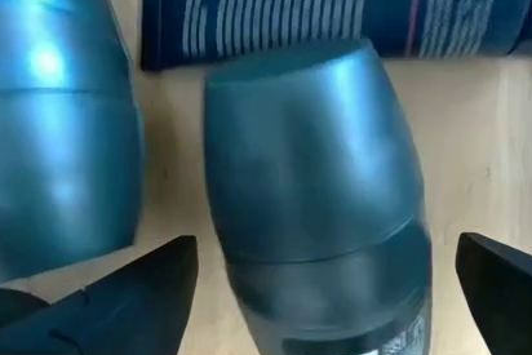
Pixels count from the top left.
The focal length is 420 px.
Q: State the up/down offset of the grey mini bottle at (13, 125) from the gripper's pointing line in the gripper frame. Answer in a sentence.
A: Relative to where the jaws point in the wrist view, the grey mini bottle at (13, 125) is 40 mm up.
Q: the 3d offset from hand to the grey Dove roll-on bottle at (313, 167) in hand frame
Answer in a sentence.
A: The TCP reaches the grey Dove roll-on bottle at (313, 167) after a tool-frame translation of 8 mm left, 34 mm up and 30 mm back.
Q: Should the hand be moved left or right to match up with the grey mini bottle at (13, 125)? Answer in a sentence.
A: Horizontally, the grey mini bottle at (13, 125) is offset from the gripper to the left.
